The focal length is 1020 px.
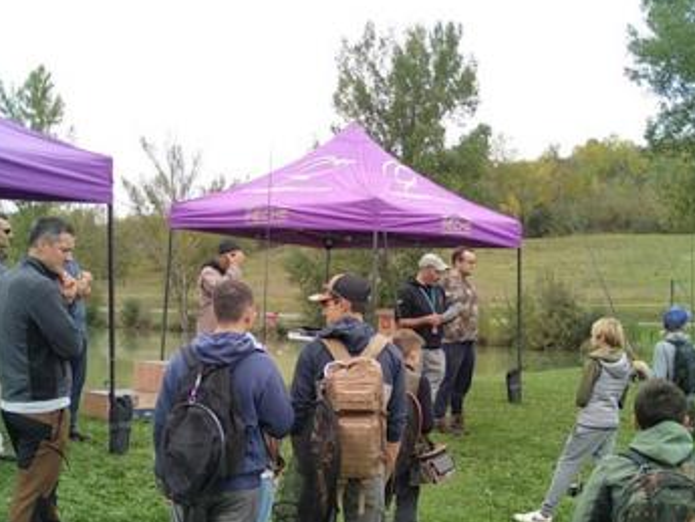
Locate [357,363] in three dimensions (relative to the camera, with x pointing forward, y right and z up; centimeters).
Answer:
(390, 4, -40)

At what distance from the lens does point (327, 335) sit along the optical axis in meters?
3.97

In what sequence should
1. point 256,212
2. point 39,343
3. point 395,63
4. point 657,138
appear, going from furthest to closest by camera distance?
point 395,63
point 657,138
point 256,212
point 39,343

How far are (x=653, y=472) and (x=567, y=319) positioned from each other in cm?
2781

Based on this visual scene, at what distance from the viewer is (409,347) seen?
5.27 metres

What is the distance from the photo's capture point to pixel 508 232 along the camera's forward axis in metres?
11.9

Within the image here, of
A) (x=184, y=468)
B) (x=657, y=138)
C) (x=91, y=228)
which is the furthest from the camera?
(x=91, y=228)

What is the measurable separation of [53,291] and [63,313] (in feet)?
0.37

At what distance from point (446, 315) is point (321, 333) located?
5493mm

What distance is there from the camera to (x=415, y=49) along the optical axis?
4031 cm

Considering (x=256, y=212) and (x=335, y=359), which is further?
(x=256, y=212)

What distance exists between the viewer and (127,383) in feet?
53.9

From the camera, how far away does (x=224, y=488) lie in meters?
3.81

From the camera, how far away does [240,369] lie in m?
3.80

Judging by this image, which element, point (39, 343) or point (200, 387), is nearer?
point (200, 387)

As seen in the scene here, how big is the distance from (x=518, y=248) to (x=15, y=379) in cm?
867

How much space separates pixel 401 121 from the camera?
4051 cm

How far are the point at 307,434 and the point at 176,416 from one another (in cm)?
54

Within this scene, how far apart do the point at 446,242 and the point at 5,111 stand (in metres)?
34.2

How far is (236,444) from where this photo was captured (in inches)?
147

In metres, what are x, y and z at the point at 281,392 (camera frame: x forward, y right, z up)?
(3.83, -0.25, -0.50)

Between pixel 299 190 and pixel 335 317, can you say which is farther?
pixel 299 190

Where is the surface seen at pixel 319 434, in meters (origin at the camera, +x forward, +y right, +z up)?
(3.87, -0.11, -0.66)
